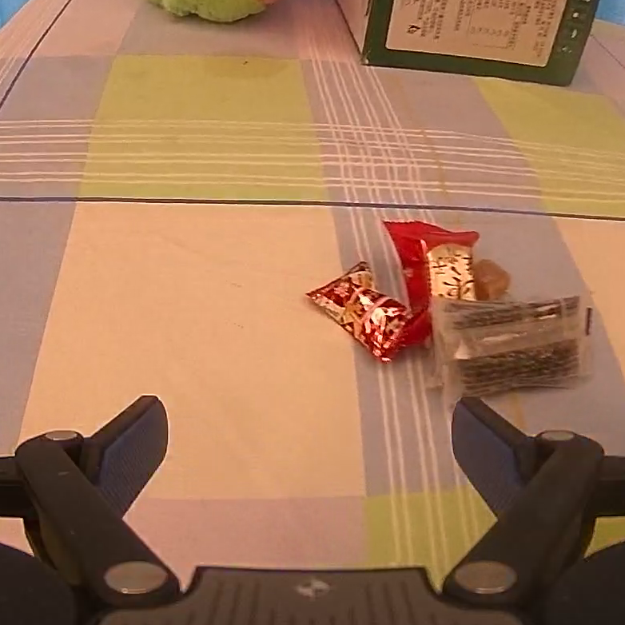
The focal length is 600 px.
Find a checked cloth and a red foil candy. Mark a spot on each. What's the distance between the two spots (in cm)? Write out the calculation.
Checked cloth: pixel (166, 252), depth ≈ 31.1 cm
Red foil candy: pixel (368, 311), depth ≈ 28.2 cm
Gap across the image ≈ 10.7 cm
Depth gap = 31.1 - 28.2 = 2.9 cm
Total distance = √(gap across the image² + depth gap²) = √(10.7² + 2.9²) = 11.1 cm
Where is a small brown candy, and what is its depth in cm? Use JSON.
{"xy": [491, 276], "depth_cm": 30.9}
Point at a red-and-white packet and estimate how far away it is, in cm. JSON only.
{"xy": [435, 259], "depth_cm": 28.2}
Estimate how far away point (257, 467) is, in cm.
23.6
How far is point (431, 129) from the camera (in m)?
0.421
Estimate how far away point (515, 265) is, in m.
0.337
